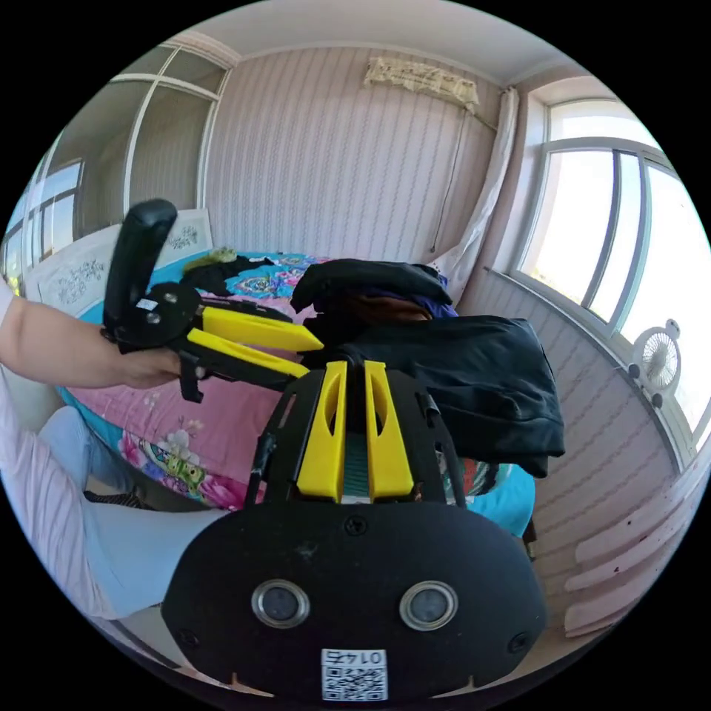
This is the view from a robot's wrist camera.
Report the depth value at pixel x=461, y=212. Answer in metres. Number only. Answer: 1.51
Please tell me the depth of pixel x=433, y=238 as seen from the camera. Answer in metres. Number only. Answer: 1.74
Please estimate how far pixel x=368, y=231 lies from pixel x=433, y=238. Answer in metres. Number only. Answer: 0.64
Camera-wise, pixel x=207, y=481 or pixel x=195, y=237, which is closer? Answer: pixel x=207, y=481
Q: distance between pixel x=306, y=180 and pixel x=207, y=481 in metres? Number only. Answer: 2.28
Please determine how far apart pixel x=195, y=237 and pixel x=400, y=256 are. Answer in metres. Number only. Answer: 2.17
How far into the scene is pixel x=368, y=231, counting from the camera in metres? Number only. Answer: 1.78
